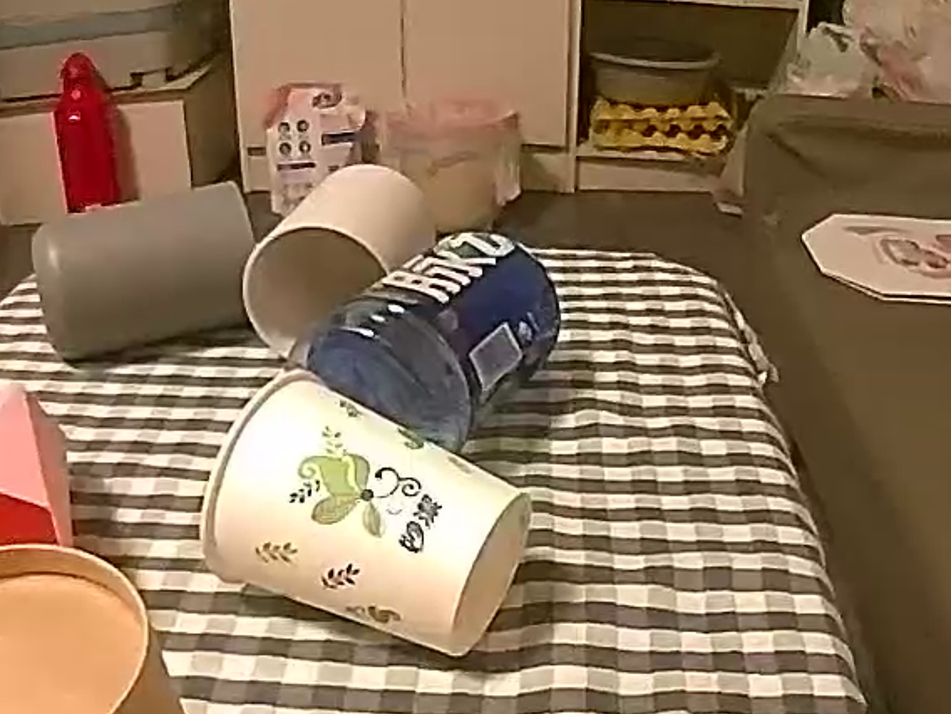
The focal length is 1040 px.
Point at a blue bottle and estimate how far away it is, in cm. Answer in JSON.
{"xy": [437, 341], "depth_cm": 35.5}
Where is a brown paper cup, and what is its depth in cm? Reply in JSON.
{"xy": [9, 681], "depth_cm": 19.6}
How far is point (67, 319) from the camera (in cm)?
44.9
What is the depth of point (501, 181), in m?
1.860
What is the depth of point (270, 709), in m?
0.296
